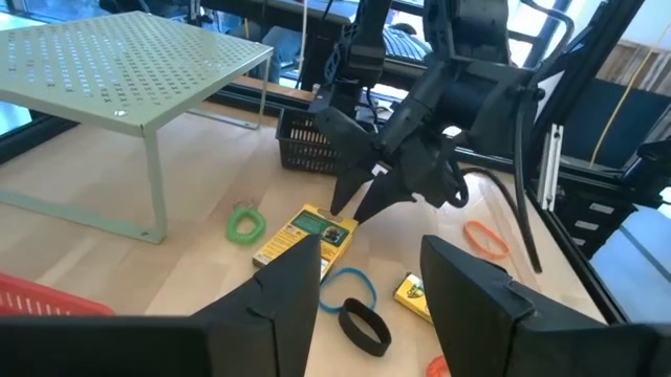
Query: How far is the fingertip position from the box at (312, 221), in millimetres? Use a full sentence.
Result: From the end effector fingertips to the box at (312, 221) it is 289 millimetres.
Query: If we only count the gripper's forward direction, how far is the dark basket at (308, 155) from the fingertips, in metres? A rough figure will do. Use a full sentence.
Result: Along where the gripper points, the separation between its tips and the dark basket at (308, 155) is 0.37 metres.
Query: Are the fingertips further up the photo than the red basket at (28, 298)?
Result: Yes.
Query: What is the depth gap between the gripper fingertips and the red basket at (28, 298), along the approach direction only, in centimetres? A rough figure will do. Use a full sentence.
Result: To be level with the red basket at (28, 298), the gripper must still advance 8 centimetres.
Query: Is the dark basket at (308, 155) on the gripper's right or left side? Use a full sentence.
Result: Measured against the claw, the dark basket at (308, 155) lies left.
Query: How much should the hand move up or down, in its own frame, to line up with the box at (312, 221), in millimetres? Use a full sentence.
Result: The up/down move of the end effector in its own frame that lines it up with the box at (312, 221) is 112 millimetres down.
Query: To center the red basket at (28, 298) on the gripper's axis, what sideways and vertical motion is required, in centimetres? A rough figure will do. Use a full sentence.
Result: To center the red basket at (28, 298) on the tool axis, the gripper moves 21 centimetres left and 8 centimetres down.
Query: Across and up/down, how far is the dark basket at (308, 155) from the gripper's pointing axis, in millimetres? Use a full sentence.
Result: To center the dark basket at (308, 155) on the tool axis, the gripper moves 54 millimetres left and 60 millimetres down.
